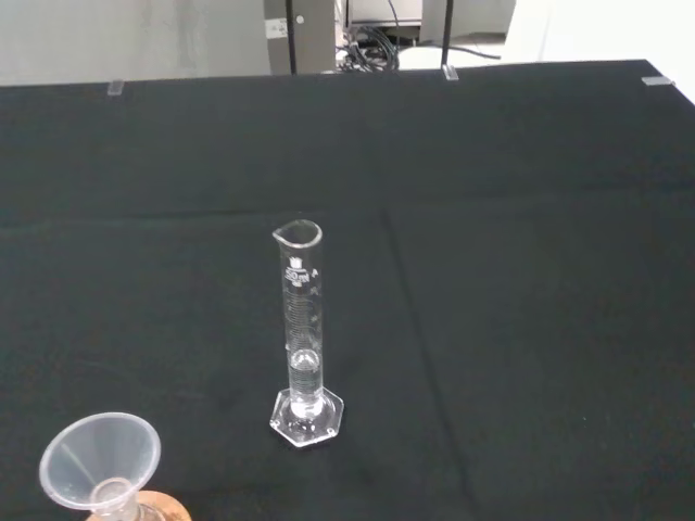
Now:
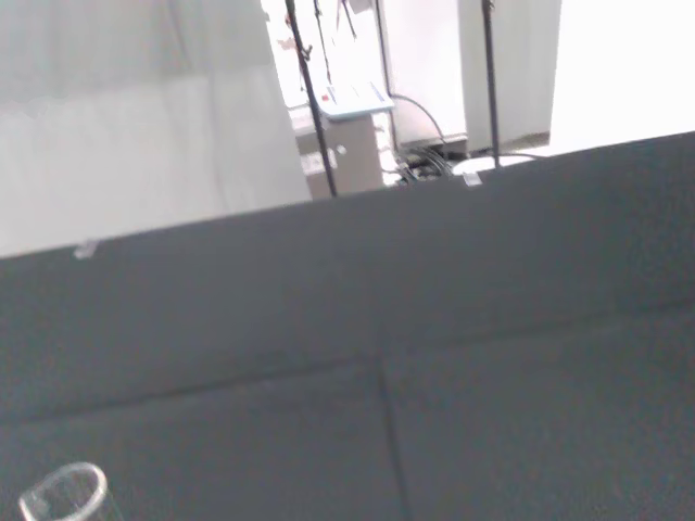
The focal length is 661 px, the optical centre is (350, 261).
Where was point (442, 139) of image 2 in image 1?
[396, 22]
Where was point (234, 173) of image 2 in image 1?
[198, 28]
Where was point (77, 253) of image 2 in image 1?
[108, 91]
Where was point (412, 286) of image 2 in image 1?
[407, 156]
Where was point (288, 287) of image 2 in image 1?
[308, 145]
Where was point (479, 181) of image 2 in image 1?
[456, 77]
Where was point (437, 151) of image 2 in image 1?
[385, 33]
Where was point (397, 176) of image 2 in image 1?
[345, 52]
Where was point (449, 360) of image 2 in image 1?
[437, 213]
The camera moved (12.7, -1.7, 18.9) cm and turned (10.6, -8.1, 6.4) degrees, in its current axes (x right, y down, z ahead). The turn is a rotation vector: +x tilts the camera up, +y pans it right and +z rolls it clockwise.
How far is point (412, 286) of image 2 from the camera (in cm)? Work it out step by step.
Same point in image 1: (407, 156)
Lens distortion: small
Corrected for the turn = (407, 156) rotated by (-10.6, 8.1, -6.4) degrees = (496, 267)
Disparity in x = 496 - 412 = 84 px
Pixels from centre = 496 - 350 = 146 px
Depth = (focal length · move right - pixels from centre · move ahead) / disparity = (661 · 12.7 - 146 · 18.9) / 84 = (8394.7 - 2759.4) / 84 = 5635.3 / 84 = 67.1 cm
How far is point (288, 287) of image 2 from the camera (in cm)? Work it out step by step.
Same point in image 1: (308, 145)
Lens distortion: small
Corrected for the turn = (308, 145) rotated by (-10.6, 8.1, -6.4) degrees = (396, 269)
Disparity in x = 396 - 288 = 108 px
Pixels from centre = 396 - 350 = 46 px
Depth = (focal length · move right - pixels from centre · move ahead) / disparity = (661 · 12.7 - 46 · 18.9) / 108 = (8394.7 - 869.4) / 108 = 7525.3 / 108 = 69.7 cm
